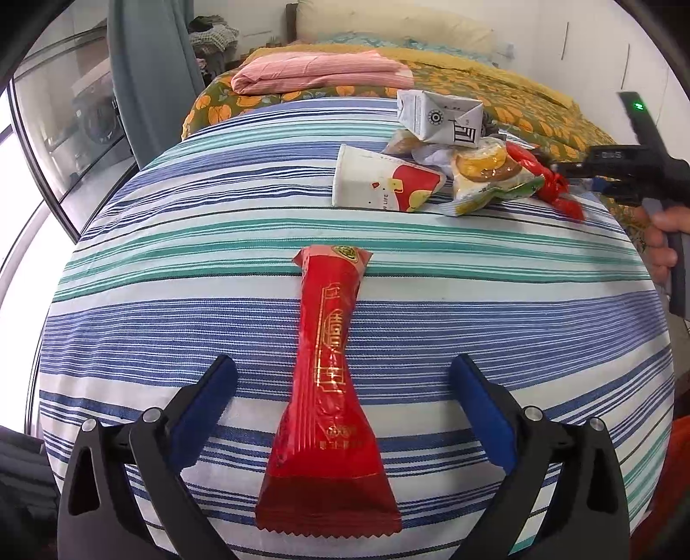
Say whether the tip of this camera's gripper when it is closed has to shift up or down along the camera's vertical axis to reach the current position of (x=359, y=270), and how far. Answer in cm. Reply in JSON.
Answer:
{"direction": "up", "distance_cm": 4.3}

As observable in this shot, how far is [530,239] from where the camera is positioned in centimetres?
16.9

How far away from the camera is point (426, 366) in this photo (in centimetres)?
11.5

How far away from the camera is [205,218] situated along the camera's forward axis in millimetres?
177

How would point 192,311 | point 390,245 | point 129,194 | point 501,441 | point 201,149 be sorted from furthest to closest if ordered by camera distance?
point 201,149 → point 129,194 → point 390,245 → point 192,311 → point 501,441

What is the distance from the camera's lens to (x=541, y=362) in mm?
112

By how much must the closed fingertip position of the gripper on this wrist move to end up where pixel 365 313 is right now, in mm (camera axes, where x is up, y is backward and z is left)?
(22, 0, -10)

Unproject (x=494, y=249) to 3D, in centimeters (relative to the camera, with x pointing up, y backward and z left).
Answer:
(2.7, -16.0, -10.3)

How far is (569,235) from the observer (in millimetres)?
177

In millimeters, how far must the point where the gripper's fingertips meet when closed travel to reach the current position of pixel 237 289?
68

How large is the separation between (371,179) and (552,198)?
0.193 m

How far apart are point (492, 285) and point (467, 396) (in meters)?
0.079

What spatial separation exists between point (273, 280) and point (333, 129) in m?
0.226

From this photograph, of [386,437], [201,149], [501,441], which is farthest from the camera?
[201,149]

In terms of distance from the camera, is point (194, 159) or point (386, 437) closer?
point (386, 437)

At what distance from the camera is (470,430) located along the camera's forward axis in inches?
3.75

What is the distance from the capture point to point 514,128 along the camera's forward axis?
15.25 inches

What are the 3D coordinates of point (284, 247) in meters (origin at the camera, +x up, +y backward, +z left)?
(0.025, -0.157, 0.036)

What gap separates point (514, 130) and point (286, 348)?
0.582 metres

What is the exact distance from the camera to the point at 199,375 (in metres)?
0.109

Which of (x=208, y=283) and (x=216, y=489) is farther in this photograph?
(x=208, y=283)

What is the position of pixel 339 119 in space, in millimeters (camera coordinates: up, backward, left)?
(219, -293, 7)

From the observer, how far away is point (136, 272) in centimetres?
14.6

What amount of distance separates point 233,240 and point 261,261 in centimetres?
3.0

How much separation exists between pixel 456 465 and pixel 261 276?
13.7 cm

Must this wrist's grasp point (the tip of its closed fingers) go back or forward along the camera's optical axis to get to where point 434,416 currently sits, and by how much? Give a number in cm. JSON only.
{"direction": "back", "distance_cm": 3.0}

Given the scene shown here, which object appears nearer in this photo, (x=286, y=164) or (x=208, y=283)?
(x=208, y=283)
